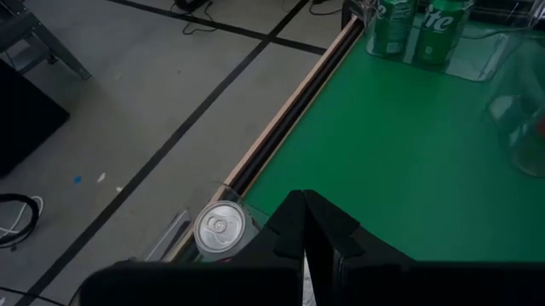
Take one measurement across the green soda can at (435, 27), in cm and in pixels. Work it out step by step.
Physical size ~ 6.1 cm
Edges: (422, 23), (460, 35)
Size in the image = sqrt((460 - 422)**2 + (35 - 23)**2) = 40 px
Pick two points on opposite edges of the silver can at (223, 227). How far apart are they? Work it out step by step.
Physical size ~ 5.6 cm
Edges: (200, 251), (242, 209)
Size in the image = sqrt((242 - 200)**2 + (251 - 209)**2) = 59 px
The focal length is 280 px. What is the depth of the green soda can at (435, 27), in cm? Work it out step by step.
Depth = focal length * physical size / size in the image = 280 * 6.1 / 40 = 42.7 cm
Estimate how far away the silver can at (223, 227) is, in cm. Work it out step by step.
Depth = focal length * physical size / size in the image = 280 * 5.6 / 59 = 26.6 cm
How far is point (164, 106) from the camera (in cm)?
191.0
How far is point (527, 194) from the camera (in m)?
0.36
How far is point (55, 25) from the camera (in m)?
2.95
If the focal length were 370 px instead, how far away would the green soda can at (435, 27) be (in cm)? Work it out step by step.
Depth = focal length * physical size / size in the image = 370 * 6.1 / 40 = 56.4 cm
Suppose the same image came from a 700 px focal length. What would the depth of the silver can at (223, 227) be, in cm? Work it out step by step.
Depth = focal length * physical size / size in the image = 700 * 5.6 / 59 = 66.4 cm
